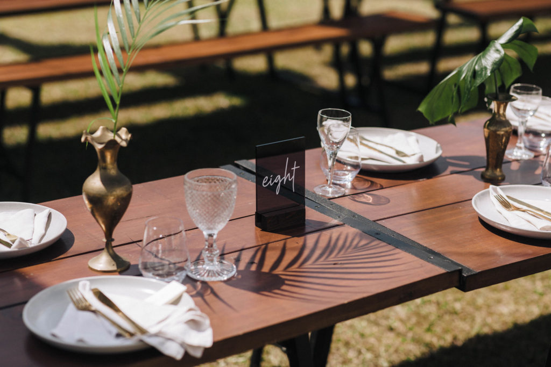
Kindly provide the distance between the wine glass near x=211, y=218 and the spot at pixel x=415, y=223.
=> approx. 44.0 centimetres
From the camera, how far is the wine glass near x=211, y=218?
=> approx. 156.3 centimetres
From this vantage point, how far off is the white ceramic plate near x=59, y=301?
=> approx. 148.4 centimetres
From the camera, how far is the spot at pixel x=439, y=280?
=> approx. 162.3 centimetres
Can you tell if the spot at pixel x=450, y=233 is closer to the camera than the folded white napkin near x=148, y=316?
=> no
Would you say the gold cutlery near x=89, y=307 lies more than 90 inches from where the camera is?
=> no
